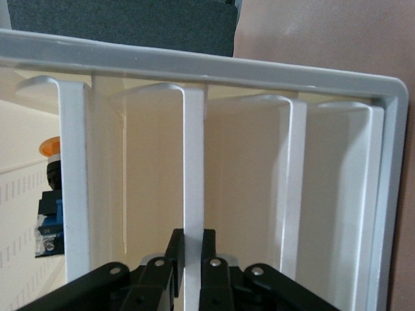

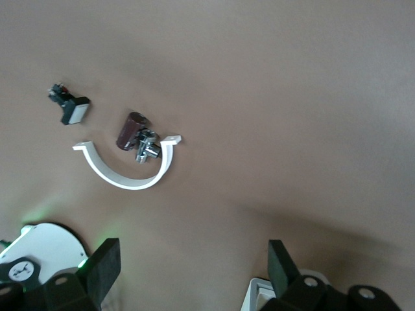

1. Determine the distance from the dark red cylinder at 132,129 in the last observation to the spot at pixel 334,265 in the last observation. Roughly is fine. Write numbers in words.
Four hundred twenty-nine millimetres.
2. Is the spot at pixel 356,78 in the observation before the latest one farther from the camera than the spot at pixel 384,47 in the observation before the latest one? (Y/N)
N.
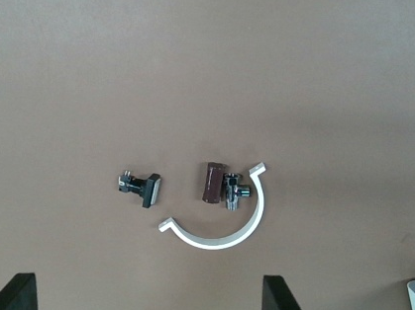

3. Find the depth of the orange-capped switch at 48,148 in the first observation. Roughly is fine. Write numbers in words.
One hundred sixty-nine millimetres.
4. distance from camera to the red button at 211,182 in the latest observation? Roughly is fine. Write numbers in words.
Six hundred four millimetres.
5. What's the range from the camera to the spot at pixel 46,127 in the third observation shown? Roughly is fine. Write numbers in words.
Six hundred one millimetres.
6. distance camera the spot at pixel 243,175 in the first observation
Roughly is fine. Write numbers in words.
Two hundred sixty-seven millimetres.
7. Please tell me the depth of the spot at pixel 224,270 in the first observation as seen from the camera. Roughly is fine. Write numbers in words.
One hundred thirteen millimetres.
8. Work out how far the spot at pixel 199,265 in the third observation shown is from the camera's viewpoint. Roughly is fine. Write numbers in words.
Six hundred sixty-six millimetres.
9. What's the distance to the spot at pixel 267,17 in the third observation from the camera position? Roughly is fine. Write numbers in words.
Five hundred sixty-eight millimetres.
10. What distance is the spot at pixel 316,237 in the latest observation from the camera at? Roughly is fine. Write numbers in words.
Six hundred fifty-six millimetres.
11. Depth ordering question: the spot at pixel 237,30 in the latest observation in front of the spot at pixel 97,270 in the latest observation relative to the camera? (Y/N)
Y.
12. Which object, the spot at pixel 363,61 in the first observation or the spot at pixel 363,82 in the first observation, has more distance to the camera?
The spot at pixel 363,61 in the first observation.
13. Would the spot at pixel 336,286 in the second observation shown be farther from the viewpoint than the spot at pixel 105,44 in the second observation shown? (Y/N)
Y.
